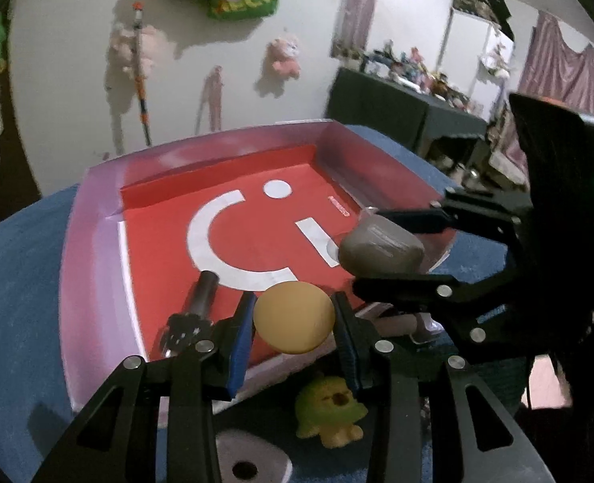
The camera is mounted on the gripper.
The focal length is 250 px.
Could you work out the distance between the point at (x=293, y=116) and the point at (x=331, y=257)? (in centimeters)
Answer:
140.3 cm.
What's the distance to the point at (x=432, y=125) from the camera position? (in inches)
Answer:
40.4 in.
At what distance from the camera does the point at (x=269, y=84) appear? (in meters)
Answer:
1.153 m.
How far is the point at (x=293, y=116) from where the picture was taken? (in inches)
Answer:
54.8 in.
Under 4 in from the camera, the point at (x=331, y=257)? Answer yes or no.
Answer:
No.
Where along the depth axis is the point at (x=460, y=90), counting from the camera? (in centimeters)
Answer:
156.4 cm.
